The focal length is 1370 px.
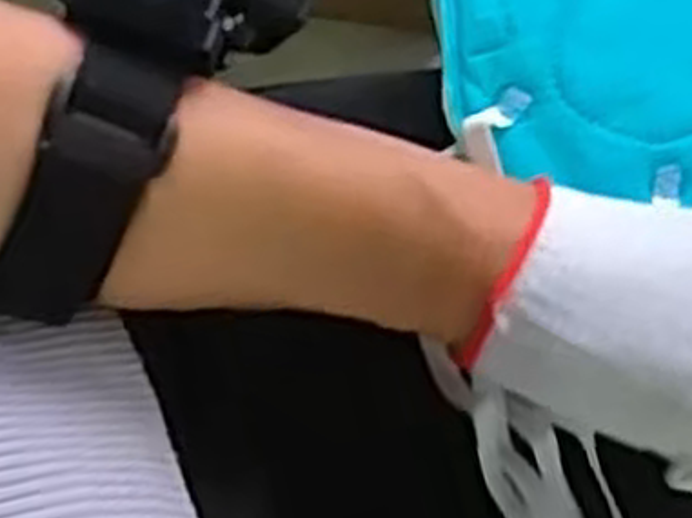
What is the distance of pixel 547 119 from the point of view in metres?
0.382

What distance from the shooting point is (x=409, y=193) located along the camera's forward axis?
319 millimetres

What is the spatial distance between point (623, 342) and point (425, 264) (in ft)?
0.162

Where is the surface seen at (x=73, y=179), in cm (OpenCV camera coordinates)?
(-5.9, -1.7, 30.4)

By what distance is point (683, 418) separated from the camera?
12.49 inches

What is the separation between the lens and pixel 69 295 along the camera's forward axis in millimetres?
323

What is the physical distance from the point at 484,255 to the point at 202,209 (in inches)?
2.60

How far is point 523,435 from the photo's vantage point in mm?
355

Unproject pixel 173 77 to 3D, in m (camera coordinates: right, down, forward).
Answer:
(-0.038, -0.040, 0.309)

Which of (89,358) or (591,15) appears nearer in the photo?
(89,358)

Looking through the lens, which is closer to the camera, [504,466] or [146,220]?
[146,220]

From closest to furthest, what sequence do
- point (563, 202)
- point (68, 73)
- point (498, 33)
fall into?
1. point (68, 73)
2. point (563, 202)
3. point (498, 33)

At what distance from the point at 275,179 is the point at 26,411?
0.268 ft

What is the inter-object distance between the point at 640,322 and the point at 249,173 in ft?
0.312

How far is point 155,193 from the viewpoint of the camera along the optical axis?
0.309 metres

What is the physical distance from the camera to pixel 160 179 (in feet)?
1.007

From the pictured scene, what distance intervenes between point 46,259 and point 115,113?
0.124 feet

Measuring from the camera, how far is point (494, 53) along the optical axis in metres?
0.389

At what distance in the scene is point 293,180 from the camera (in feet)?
1.032

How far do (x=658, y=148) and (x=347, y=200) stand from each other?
0.361 feet

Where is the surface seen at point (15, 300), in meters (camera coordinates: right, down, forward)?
(-0.076, 0.010, 0.321)

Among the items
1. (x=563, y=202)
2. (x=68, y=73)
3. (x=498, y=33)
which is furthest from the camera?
(x=498, y=33)

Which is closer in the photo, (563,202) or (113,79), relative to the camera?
(113,79)
